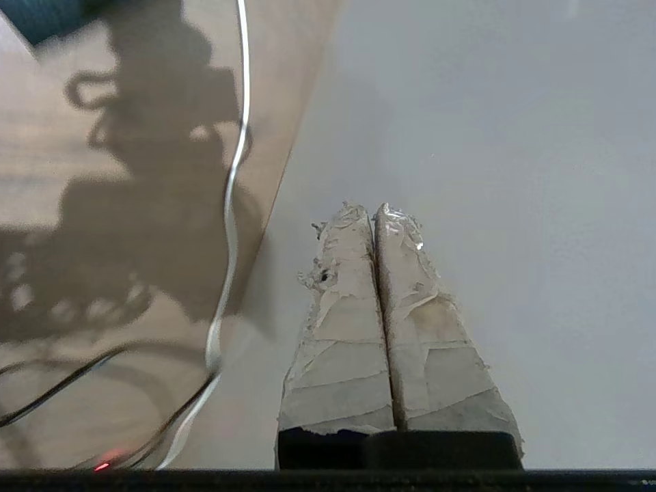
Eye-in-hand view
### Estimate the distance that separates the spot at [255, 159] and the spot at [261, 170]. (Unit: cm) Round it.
~2 cm.

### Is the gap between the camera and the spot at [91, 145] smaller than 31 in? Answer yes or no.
Yes.

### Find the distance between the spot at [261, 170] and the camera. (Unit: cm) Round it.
~64 cm.

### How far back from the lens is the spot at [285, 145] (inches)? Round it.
~25 in.

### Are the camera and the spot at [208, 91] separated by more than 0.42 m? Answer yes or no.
Yes.

